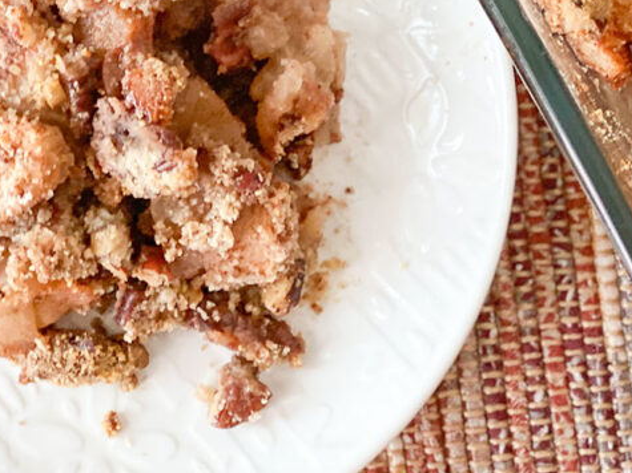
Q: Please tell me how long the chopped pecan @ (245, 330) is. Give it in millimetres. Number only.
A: 23
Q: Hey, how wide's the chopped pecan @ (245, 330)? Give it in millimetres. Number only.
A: 9
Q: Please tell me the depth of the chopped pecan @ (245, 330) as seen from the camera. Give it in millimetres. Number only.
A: 360
